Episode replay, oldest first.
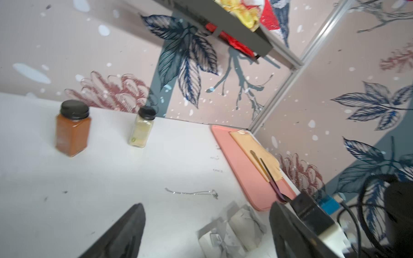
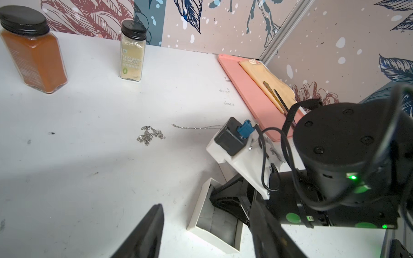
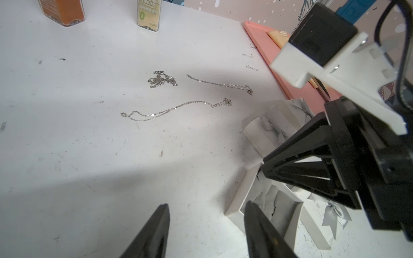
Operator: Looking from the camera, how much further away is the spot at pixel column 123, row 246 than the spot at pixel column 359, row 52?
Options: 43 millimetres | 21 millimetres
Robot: 43 millimetres
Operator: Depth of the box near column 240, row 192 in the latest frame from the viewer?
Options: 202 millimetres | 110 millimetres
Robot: 202 millimetres
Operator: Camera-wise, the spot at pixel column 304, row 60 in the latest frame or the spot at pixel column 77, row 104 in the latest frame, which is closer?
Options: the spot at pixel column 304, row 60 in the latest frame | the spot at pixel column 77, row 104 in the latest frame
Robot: the spot at pixel column 304, row 60 in the latest frame
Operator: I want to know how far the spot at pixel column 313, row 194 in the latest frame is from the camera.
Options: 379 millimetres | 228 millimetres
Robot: 228 millimetres
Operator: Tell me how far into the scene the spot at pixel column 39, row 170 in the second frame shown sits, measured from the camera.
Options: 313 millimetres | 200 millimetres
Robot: 200 millimetres
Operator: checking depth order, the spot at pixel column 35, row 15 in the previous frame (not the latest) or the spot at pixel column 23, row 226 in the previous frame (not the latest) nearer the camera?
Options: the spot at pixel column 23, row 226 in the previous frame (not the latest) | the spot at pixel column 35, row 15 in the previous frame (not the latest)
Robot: the spot at pixel column 23, row 226 in the previous frame (not the latest)
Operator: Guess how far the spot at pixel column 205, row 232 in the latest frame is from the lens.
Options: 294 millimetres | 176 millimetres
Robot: 176 millimetres
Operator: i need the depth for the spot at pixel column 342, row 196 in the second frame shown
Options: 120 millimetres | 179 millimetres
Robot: 120 millimetres
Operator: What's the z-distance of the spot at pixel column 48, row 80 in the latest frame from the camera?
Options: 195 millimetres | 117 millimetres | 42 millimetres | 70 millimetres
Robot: 195 millimetres
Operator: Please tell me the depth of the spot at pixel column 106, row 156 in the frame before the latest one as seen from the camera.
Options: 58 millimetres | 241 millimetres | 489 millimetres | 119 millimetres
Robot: 241 millimetres
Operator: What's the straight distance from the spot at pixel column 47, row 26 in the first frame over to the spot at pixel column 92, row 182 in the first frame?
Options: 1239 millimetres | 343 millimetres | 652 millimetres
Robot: 343 millimetres
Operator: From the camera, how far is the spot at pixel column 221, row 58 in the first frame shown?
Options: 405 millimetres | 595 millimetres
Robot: 595 millimetres
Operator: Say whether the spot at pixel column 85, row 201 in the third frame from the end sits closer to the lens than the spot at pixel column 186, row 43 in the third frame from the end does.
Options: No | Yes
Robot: Yes
